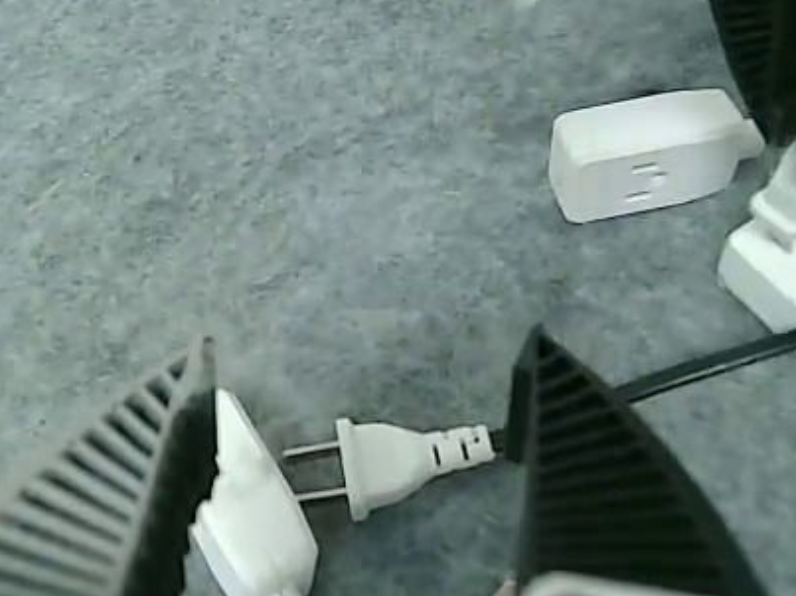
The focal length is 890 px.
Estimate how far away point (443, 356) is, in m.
0.245
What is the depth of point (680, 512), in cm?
8.9
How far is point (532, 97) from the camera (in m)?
0.298
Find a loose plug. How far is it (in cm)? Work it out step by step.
Position in the image: (401, 460)
Edges: (373, 423), (406, 495)
Size in pixels = sqrt((406 - 373)^2 + (495 - 423)^2) = 79 px
Real size ≈ 1.9 cm
Distance from the camera = focal length * real size / size in pixels = 890 * 1.9 / 79 = 21.4 cm
